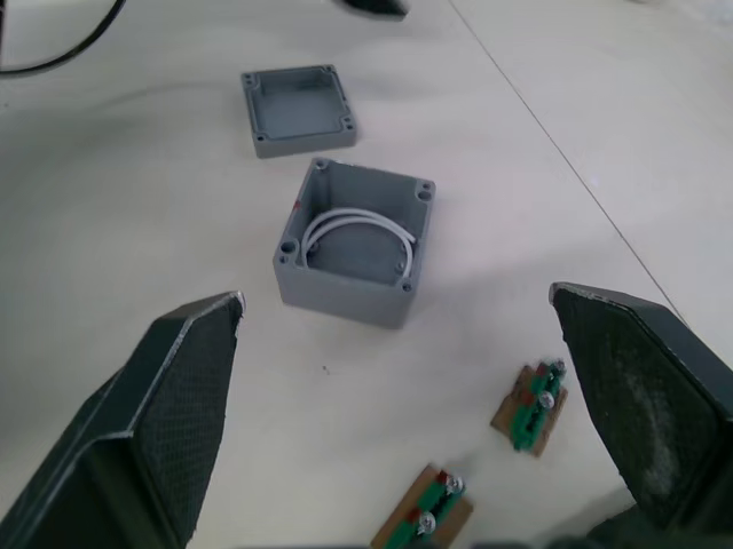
the small green circuit board seen at column 535, row 400 overall length: 48 mm
depth of the small green circuit board seen at column 535, row 400: 216 mm
